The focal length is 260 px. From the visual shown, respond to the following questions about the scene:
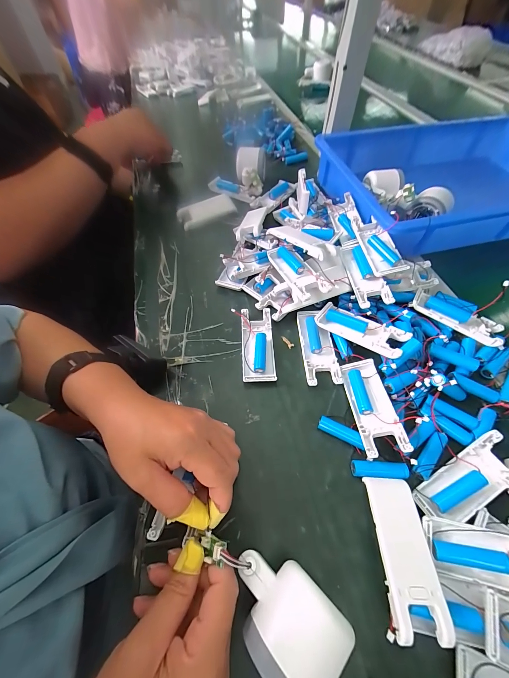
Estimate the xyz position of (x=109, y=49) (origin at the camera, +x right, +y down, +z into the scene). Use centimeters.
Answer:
(-62.2, -124.4, 112.4)

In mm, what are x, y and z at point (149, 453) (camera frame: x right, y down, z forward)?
(-76, 84, 192)

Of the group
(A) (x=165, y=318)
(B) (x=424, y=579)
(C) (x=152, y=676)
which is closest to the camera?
(C) (x=152, y=676)

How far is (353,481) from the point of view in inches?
10.03

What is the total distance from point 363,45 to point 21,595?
2.429 ft

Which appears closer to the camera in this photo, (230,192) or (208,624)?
(208,624)

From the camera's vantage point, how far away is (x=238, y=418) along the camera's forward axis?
0.290m

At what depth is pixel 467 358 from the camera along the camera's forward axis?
0.299 meters

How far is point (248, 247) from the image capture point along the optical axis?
42.6 cm

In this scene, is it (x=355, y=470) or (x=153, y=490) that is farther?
(x=355, y=470)

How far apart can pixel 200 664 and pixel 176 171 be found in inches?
29.37

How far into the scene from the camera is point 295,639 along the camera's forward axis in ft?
0.536

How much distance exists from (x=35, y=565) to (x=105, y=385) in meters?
0.128

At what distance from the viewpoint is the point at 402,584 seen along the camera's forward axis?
0.642 ft

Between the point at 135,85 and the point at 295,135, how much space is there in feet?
2.222

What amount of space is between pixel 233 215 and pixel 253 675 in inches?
21.72

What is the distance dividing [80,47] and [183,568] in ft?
6.679

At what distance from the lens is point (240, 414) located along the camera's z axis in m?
0.292

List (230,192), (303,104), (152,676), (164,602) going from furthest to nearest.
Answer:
(303,104) → (230,192) → (164,602) → (152,676)

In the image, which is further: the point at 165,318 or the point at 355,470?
the point at 165,318

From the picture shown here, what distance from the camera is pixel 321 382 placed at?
30.9 centimetres

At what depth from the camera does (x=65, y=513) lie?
212 mm

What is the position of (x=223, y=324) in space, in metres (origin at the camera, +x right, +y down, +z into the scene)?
(-0.042, -0.020, 0.354)
